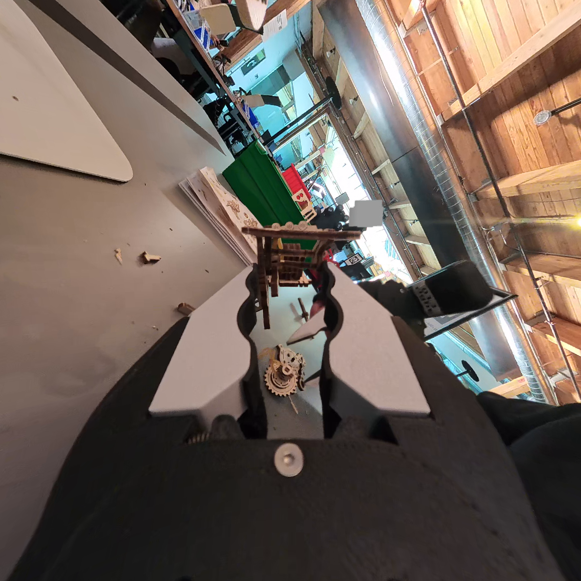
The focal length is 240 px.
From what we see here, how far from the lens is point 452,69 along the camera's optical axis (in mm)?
3296

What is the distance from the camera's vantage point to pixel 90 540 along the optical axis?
0.130ft

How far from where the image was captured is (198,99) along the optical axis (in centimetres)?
282.2

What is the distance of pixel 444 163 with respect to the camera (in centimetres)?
340.5

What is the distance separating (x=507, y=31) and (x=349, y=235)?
4.21 m

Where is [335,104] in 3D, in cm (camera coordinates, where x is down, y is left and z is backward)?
(-257.7, -62.6, -337.2)

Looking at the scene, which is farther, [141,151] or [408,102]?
[408,102]

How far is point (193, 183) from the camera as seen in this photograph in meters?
0.31

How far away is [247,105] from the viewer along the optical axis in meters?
3.23

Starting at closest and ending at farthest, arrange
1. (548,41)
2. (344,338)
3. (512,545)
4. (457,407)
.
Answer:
(512,545), (457,407), (344,338), (548,41)

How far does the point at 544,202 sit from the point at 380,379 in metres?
4.63

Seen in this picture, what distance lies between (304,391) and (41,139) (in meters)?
0.32

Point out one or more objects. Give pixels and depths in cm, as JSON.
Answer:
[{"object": "wooden frame model", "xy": [283, 260], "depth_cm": 14.7}]

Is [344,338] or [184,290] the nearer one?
[344,338]

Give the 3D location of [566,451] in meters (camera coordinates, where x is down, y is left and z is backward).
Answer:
(0.161, -0.277, -0.244)

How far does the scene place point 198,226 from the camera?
0.934 feet

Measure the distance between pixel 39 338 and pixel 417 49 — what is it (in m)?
5.06

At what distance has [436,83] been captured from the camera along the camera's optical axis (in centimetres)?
345.6
